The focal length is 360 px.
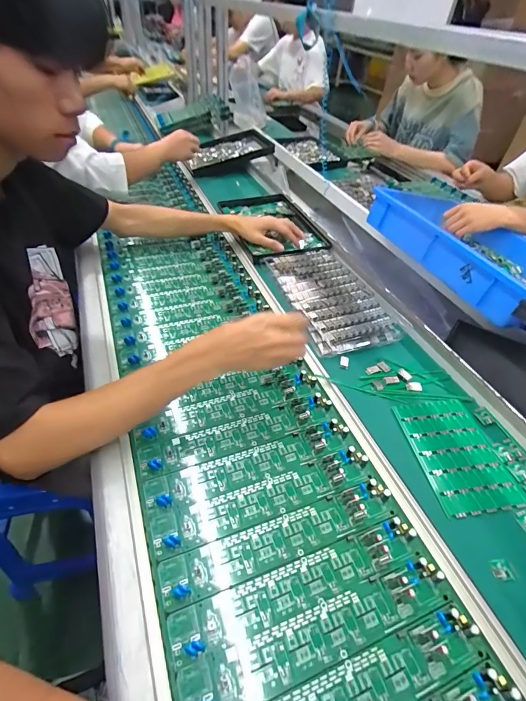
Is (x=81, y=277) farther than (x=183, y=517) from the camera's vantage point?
Yes

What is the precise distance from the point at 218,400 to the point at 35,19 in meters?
0.484

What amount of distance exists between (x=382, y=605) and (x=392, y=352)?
37.8 centimetres

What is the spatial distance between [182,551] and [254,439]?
16.4 cm

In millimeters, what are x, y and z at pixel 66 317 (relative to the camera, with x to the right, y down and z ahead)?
(-360, -61, 666)

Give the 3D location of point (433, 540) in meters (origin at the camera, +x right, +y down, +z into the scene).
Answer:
(0.196, 0.217, 0.417)

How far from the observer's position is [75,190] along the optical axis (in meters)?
0.738

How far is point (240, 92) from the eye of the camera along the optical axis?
1739 millimetres

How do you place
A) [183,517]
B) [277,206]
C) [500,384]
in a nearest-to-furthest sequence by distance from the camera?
[183,517] < [500,384] < [277,206]

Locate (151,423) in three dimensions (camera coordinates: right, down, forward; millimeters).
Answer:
(-155, 102, 508)

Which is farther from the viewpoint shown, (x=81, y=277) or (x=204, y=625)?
(x=81, y=277)

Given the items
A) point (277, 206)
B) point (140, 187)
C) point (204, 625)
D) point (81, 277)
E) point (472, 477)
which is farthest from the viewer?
point (140, 187)

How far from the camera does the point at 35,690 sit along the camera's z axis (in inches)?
10.75

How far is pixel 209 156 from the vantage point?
1.353m

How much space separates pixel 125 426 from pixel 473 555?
0.429 m

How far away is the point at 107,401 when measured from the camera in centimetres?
43.0

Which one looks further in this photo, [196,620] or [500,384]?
[500,384]

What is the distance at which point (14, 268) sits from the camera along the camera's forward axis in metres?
0.543

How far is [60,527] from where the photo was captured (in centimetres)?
112.3

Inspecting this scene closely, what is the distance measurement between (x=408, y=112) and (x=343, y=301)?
135.5 cm

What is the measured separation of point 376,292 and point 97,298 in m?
0.557

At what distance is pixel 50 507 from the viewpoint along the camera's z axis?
73.4 centimetres

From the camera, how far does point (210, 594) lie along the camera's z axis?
1.218ft
